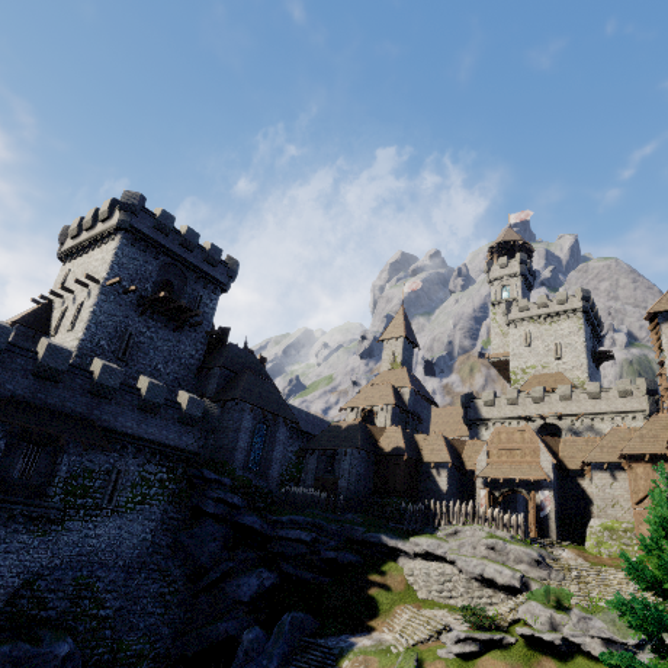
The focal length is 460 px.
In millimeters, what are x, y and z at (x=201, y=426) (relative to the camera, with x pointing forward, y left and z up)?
(32386, 9051, -6390)

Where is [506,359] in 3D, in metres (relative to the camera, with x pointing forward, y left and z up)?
(66.89, -25.39, -3.79)

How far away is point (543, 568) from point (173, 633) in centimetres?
2297

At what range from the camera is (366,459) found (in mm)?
42583

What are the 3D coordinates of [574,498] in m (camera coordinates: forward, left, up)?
(37.45, -20.05, -13.73)

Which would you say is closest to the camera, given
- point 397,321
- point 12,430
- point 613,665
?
point 613,665

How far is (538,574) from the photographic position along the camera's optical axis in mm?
28258

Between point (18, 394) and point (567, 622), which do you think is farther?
point (18, 394)

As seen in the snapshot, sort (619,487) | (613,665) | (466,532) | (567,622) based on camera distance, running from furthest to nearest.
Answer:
(619,487) → (466,532) → (567,622) → (613,665)

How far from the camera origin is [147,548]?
28502mm

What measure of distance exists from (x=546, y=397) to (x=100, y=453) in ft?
153

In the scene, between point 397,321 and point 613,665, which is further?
point 397,321

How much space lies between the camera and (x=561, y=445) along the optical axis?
40711mm

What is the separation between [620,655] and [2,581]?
25990 millimetres

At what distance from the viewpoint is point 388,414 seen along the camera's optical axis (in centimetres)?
4851

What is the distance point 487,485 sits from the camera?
39.3m

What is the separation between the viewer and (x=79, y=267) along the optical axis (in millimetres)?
39171

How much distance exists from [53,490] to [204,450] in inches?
364

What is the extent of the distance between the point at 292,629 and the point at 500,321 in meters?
55.0

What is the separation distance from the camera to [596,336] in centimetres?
6563

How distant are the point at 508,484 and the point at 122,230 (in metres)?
37.4

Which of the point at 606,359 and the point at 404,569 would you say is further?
the point at 606,359

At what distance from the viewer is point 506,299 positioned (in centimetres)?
7067
